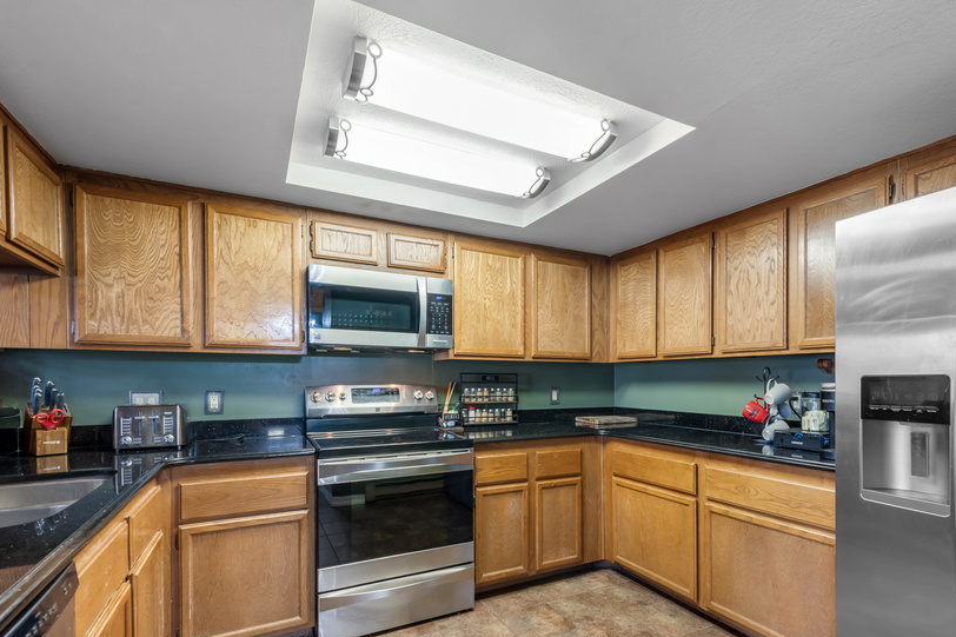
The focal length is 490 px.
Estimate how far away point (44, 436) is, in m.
2.047
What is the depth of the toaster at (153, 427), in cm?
223.8
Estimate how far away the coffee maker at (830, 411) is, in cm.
227.1
